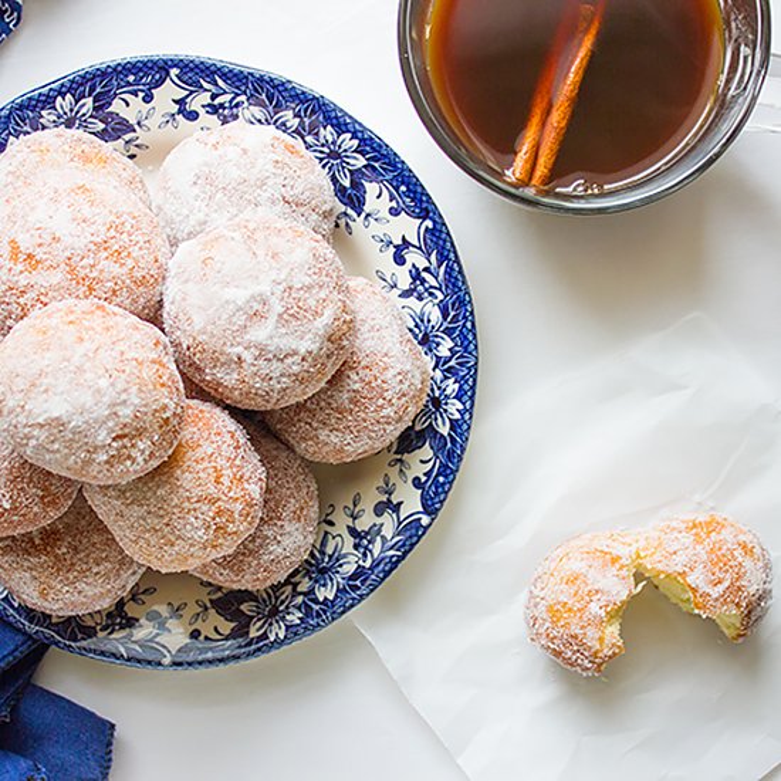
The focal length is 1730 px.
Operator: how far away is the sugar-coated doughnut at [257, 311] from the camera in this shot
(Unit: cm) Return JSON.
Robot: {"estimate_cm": 54.9}
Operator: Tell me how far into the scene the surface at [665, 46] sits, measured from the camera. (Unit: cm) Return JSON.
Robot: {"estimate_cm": 62.3}
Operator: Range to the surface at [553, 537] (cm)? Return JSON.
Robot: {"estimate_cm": 66.1}
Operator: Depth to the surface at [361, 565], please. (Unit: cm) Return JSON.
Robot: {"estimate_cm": 63.3}
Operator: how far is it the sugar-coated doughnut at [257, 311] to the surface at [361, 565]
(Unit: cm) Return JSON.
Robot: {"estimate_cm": 12.7}
